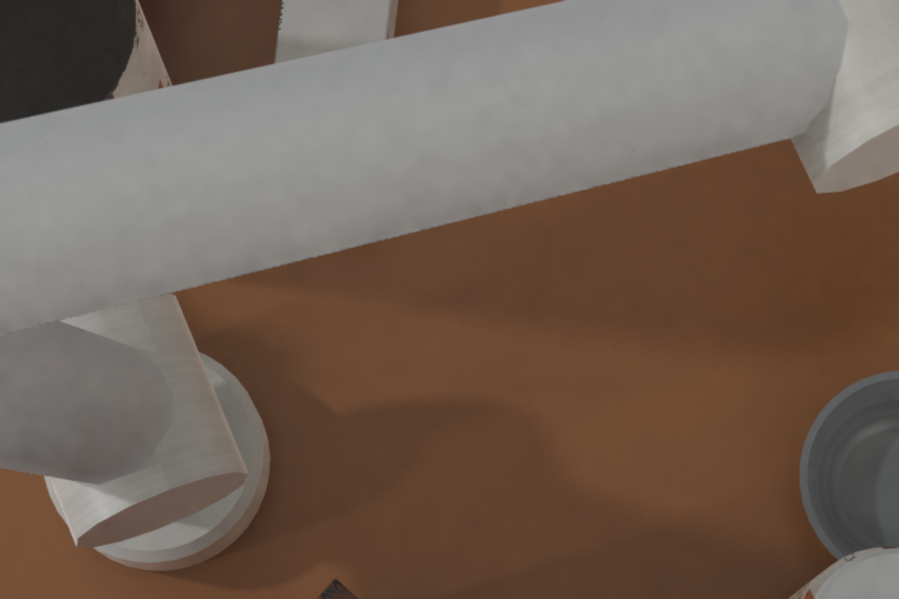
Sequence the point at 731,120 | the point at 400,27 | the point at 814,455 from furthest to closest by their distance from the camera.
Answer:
the point at 400,27, the point at 814,455, the point at 731,120

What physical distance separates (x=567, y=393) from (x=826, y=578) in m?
0.174

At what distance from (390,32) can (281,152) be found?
38.4cm

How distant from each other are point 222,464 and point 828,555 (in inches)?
10.03

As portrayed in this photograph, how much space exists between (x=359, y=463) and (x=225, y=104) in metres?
0.377

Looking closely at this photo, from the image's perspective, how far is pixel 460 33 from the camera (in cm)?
59.8

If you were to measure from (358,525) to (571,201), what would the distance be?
157mm

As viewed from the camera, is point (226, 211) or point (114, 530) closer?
point (226, 211)

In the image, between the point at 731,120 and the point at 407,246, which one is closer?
the point at 731,120

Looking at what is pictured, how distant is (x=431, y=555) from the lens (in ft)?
3.019

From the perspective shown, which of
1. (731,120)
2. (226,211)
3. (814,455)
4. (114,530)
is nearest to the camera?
(226,211)

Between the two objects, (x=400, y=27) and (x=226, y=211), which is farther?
(x=400, y=27)

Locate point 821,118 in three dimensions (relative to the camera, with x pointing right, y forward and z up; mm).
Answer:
(99, 629, 48)

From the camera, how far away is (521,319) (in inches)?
37.04

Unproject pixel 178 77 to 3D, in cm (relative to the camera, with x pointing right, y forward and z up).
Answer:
(-11.1, 96.5, 9.1)

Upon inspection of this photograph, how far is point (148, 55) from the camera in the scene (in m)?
0.836

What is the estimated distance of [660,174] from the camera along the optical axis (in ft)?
3.129

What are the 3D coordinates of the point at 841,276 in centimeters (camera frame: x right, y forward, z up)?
(15.7, 94.3, 0.9)

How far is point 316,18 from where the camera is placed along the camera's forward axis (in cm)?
93.0

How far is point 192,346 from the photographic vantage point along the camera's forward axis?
831 mm

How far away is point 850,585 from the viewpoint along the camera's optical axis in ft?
2.530

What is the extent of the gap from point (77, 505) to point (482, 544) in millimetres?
184

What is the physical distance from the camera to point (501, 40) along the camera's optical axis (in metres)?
0.595
